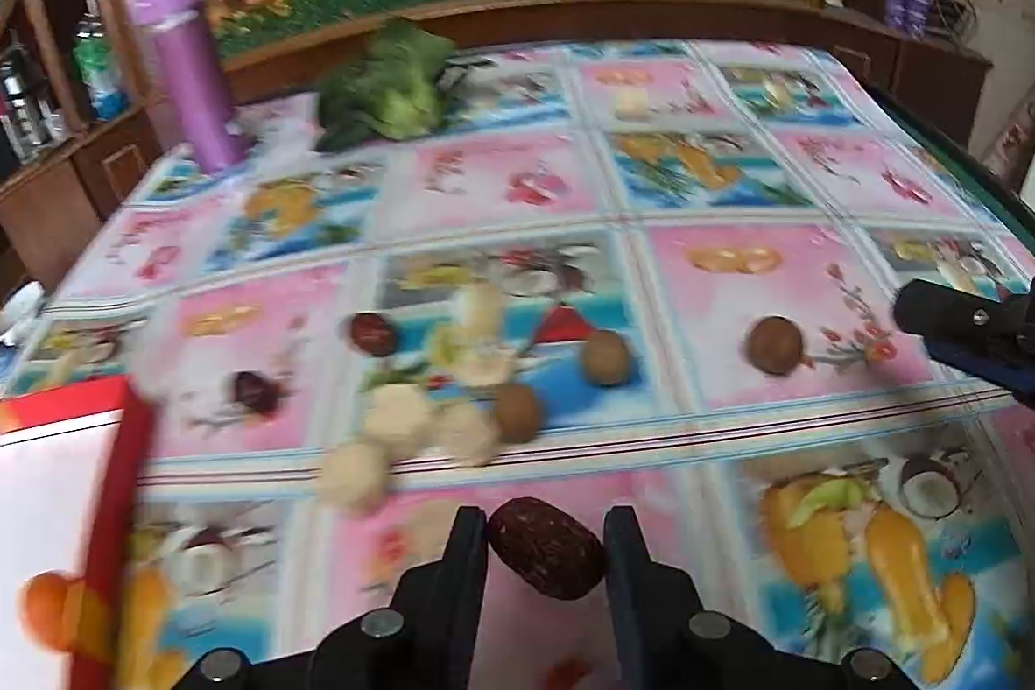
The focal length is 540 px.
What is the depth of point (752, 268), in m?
0.264
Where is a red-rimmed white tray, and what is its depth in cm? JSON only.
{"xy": [128, 443], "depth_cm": 19.6}
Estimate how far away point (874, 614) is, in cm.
14.5
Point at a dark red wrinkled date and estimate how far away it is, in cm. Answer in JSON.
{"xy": [548, 548], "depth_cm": 11.1}
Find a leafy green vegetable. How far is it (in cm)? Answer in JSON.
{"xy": [386, 84], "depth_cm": 35.5}
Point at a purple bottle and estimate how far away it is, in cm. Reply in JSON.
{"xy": [185, 66], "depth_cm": 34.8}
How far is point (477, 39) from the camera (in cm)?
105.0
